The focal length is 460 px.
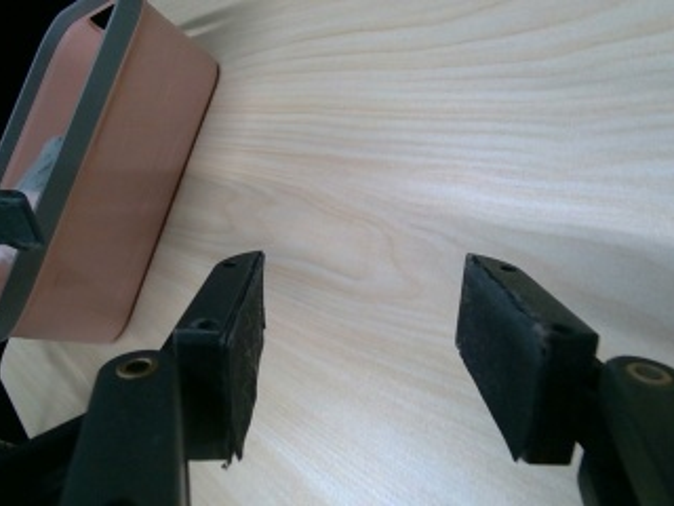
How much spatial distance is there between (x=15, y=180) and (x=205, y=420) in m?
0.454

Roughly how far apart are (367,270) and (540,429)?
0.489 feet

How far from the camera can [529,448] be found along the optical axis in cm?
7.0

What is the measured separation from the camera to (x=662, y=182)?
15.1cm

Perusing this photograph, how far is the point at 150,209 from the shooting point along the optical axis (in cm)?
33.7

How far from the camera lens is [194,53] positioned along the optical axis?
0.345 metres

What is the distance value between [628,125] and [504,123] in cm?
4.5

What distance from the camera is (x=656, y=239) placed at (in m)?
0.147

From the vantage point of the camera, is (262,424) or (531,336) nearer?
(531,336)

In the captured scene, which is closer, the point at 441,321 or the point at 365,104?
the point at 441,321

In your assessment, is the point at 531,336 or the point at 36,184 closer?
the point at 531,336

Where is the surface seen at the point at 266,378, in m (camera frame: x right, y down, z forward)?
(-0.037, 0.065, 0.236)

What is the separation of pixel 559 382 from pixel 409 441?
0.126 m

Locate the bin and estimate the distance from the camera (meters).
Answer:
(112, 180), 0.310 meters

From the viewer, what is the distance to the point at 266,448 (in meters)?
0.223

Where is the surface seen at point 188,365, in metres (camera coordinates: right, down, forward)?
(-0.024, 0.018, 0.071)

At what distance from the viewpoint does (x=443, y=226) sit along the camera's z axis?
0.646 feet

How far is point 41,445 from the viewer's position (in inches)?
2.42
